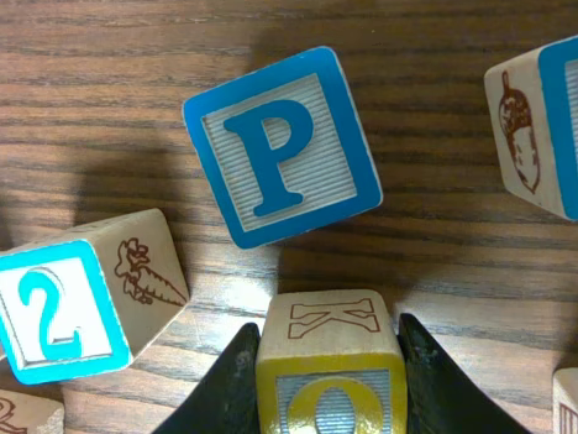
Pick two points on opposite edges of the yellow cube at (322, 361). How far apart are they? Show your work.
Actual span ≈ 2.8 cm
Opposite edges: (257, 361), (403, 361)
Span in the image = 403 - 257 = 146 px
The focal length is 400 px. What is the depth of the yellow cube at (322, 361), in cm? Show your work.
Distance = focal length · actual span / span in the image = 400 · 2.8 / 146 = 7.7 cm
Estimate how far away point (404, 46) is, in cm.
9.4
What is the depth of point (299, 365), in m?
0.08
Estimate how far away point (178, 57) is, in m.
0.10
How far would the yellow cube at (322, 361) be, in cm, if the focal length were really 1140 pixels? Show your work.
Distance = focal length · actual span / span in the image = 1140 · 2.8 / 146 = 21.9 cm
